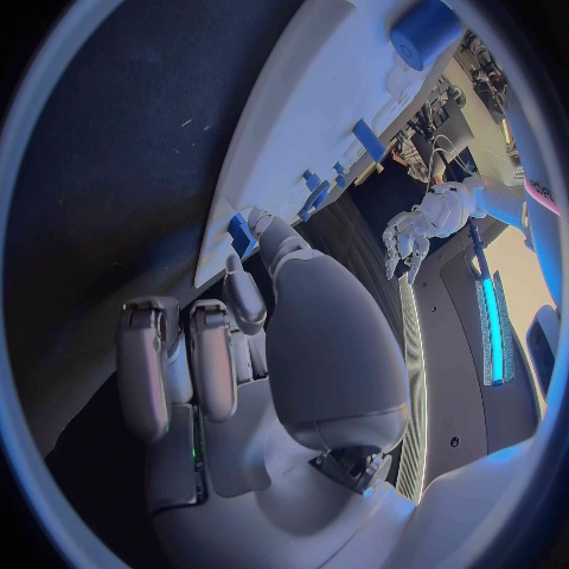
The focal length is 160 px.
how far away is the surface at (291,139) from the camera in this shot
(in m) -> Approximately 0.076m.
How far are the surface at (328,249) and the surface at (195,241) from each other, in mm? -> Approximately 1095mm.
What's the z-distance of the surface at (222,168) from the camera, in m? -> Approximately 0.083m.
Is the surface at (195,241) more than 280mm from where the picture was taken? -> No.
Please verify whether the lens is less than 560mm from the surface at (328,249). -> No.
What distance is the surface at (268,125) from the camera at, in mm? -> Approximately 60mm.
